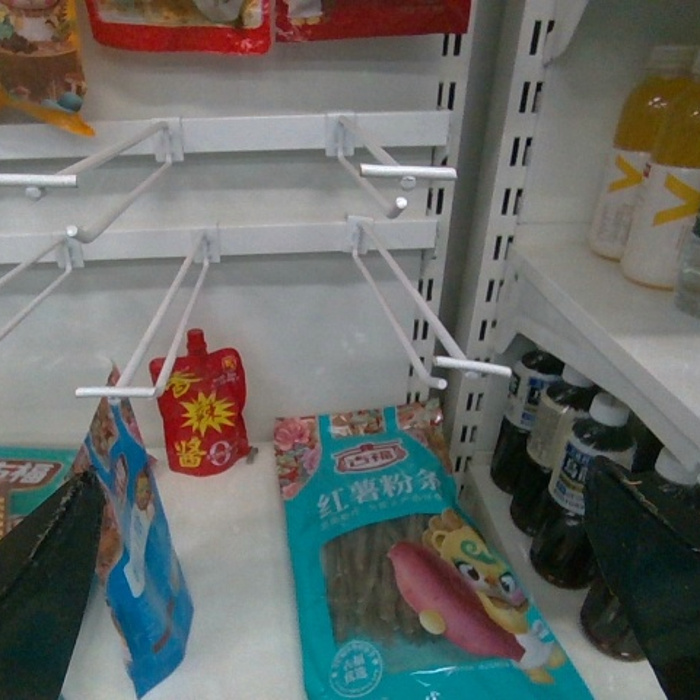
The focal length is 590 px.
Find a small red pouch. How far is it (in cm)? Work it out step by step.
Pixel: (201, 404)
Endpoints: (158, 403), (244, 399)
Apparent size = √((244 - 158)² + (403 - 399)²) = 86 px
Actual size ≈ 9.2 cm
Distance from the camera = focal length · actual size / apparent size = 590 · 9.2 / 86 = 63.1 cm
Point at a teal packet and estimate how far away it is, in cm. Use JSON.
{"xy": [414, 613], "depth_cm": 45.7}
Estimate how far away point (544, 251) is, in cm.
59.7
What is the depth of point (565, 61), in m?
0.529
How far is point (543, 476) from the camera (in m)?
0.611
